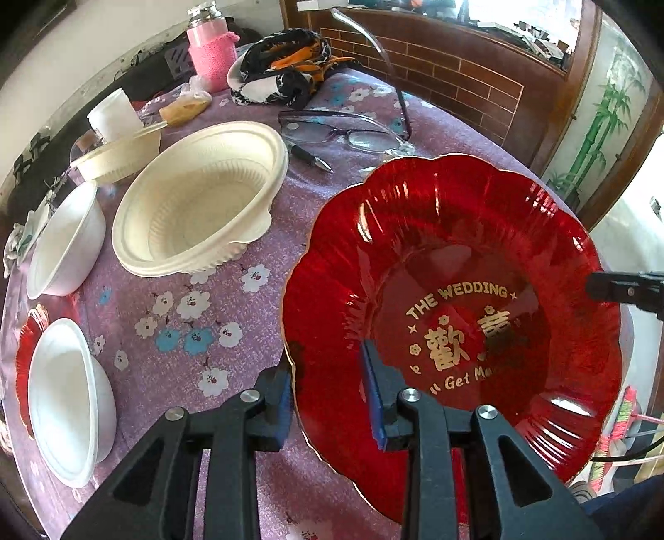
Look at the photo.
Taking depth into account, the surface at (365, 211) and the surface at (215, 344) are 12.4 cm apart.
The range from the camera to the surface at (224, 261) is 16.4 cm.
The surface at (448, 398) has a depth from the camera of 12.2 cm.
Seen from the camera, the surface at (418, 128) lies at a depth of 21.8 cm.
